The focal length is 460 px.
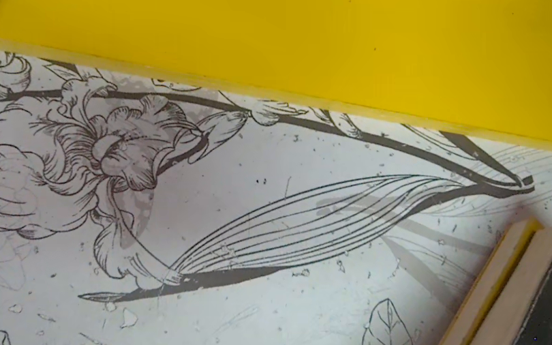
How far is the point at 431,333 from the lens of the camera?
0.847 feet

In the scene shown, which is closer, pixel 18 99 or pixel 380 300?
pixel 18 99

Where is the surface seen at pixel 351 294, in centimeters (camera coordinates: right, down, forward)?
(3.8, 5.9, 24.8)

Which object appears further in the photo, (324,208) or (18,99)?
(324,208)

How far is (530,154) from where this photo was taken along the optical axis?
1.030 ft

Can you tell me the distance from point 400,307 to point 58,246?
17.7 cm

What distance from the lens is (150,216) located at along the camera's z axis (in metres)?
0.222

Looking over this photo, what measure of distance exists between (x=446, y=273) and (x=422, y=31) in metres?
0.138

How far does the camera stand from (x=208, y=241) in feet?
0.750

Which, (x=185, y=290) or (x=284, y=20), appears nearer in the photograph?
(x=185, y=290)

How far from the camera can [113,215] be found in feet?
0.709

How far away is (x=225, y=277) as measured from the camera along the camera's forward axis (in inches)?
8.95

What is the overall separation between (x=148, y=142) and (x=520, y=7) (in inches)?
10.59

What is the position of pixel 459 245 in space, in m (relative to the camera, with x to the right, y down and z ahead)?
(0.105, 0.039, 0.278)

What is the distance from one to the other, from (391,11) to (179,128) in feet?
0.496

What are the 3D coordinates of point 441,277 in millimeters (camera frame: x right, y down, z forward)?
(91, 55, 269)

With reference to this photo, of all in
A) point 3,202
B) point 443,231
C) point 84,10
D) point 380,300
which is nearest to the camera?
point 3,202

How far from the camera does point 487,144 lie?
0.304 m

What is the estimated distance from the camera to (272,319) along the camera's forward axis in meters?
0.231

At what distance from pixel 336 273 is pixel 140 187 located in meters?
0.110

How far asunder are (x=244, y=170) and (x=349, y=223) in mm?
65

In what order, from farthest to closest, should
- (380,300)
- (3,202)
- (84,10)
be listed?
(380,300) → (84,10) → (3,202)

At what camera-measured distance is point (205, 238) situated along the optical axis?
0.228 meters
